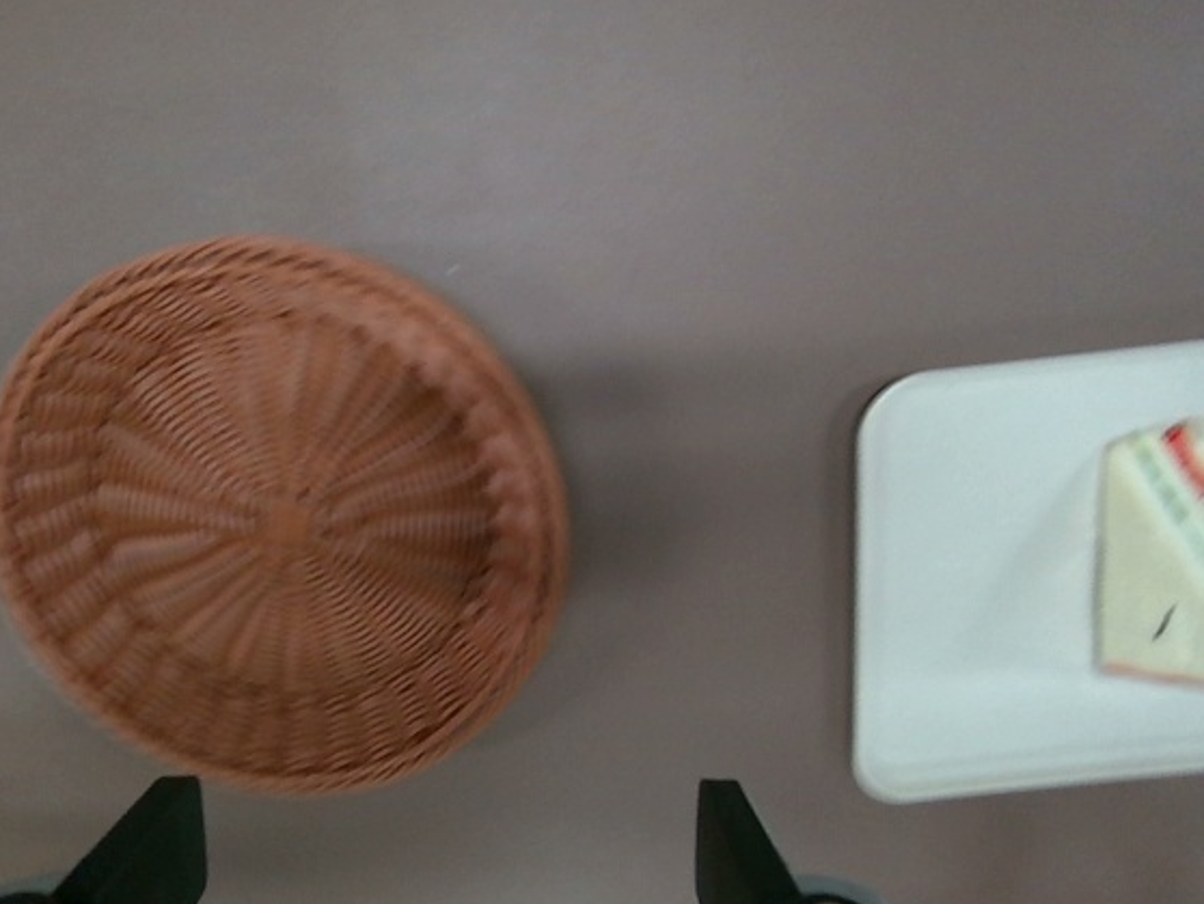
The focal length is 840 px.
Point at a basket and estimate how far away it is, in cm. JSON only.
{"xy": [277, 505], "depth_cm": 45.4}
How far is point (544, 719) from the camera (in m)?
0.511
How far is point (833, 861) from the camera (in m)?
0.545
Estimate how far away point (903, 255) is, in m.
0.429
